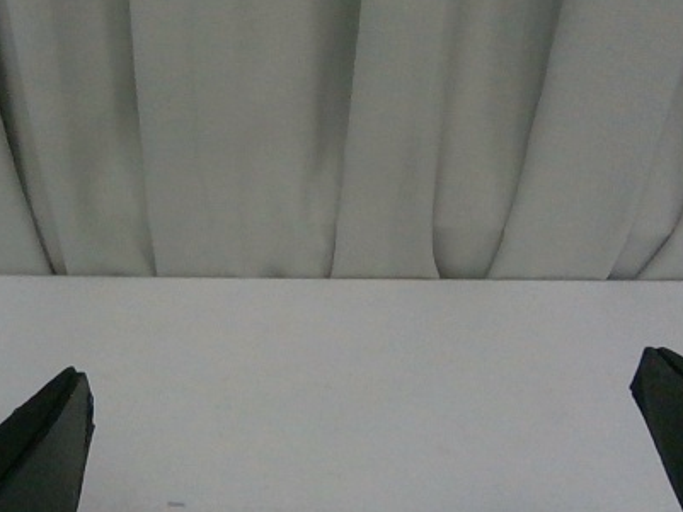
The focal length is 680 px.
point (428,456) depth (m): 0.418
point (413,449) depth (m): 0.421
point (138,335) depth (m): 0.492
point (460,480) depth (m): 0.405
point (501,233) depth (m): 0.534
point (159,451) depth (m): 0.407
